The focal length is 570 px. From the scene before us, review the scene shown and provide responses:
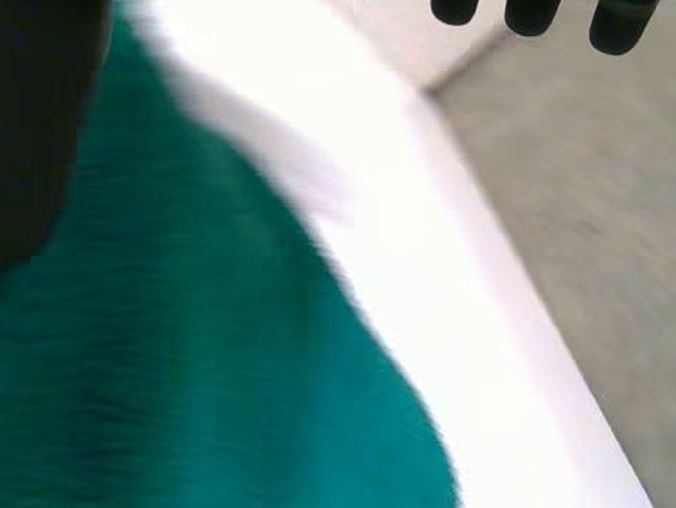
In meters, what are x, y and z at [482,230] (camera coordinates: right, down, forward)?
(0.179, -0.029, 0.702)

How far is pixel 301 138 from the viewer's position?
0.45 metres

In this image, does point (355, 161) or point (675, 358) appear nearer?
point (355, 161)

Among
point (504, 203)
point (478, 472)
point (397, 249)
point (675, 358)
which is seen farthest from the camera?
point (504, 203)

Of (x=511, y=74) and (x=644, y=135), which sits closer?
(x=644, y=135)

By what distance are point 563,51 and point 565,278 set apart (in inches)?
13.18

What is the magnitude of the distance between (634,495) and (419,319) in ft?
1.09

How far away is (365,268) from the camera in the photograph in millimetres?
402

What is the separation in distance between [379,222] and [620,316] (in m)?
0.37

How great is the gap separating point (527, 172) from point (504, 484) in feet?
1.70

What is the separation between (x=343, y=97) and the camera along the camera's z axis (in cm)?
59.0

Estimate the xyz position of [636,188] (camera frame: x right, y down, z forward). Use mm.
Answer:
(365, -80, 684)

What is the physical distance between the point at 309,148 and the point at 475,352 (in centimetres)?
21.0

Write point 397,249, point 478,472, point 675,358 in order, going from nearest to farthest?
point 478,472, point 397,249, point 675,358

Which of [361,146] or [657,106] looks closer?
[361,146]

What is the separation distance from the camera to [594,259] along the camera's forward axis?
0.70 metres

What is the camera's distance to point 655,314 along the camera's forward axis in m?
0.64

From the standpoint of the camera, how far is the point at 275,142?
1.355ft

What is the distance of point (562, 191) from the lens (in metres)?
0.75

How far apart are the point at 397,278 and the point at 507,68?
0.56 m

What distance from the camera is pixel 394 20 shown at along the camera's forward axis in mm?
813

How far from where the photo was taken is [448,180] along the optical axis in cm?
72.1

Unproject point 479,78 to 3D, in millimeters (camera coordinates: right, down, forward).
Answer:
(225, -277, 887)
